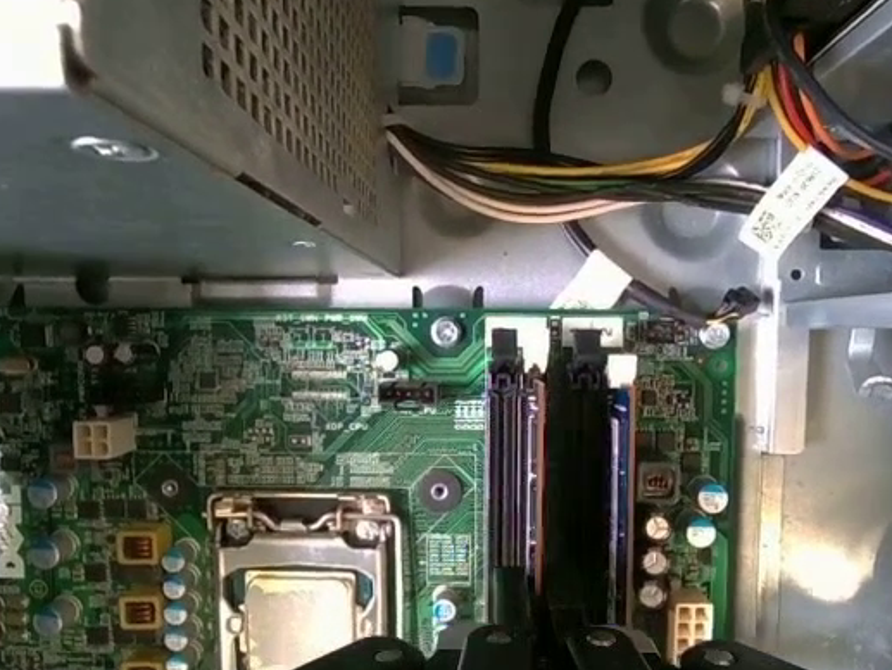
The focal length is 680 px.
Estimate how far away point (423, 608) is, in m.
0.191
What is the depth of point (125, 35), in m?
0.046
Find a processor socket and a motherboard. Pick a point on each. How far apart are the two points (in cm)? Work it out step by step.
Processor socket: pixel (311, 582), depth ≈ 18.6 cm
Motherboard: pixel (183, 503), depth ≈ 18.9 cm
Offset across the image ≈ 4.2 cm
Depth offset = 18.9 − 18.6 = 0.3 cm
Total distance = √(offset across the image² + depth offset²) = √(4.2² + 0.3²) = 4.2 cm
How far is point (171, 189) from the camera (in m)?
0.071
